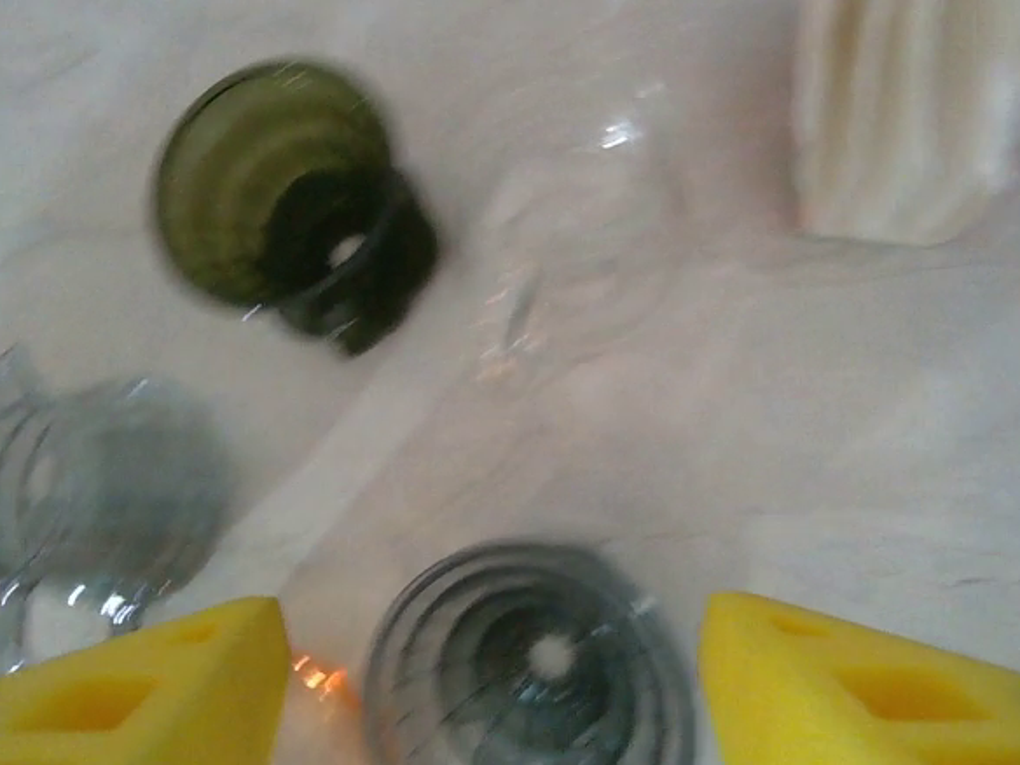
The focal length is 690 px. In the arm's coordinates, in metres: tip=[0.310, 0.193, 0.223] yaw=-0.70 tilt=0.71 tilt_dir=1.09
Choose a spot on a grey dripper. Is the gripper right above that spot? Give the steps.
Grey dripper: pixel (531, 668)
Where the gripper would land: (567, 574)
Gap right in the picture ≈ -0.022 m
Gap up in the picture ≈ -0.042 m
Picture right, in the arm's axes = (cos(yaw), sin(yaw)) = (cos(-0.70), sin(-0.70)) = (0.765, -0.644)
Picture up, in the arm's axes = (-sin(yaw), cos(yaw)) = (0.644, 0.765)
Move = gap right * picture right + gap up * picture up = -0.022 * (0.765, -0.644) + (-0.042) * (0.644, 0.765) = (-0.044, -0.018) m
Target = tip + move = (0.310, 0.193) + (-0.044, -0.018) = (0.266, 0.175) m
Distance to move = sqrt((-0.044)^2 + (-0.018)^2) = 0.048 m
Lined up (within 0.02 m)? 0.048 >= 0.02, so no
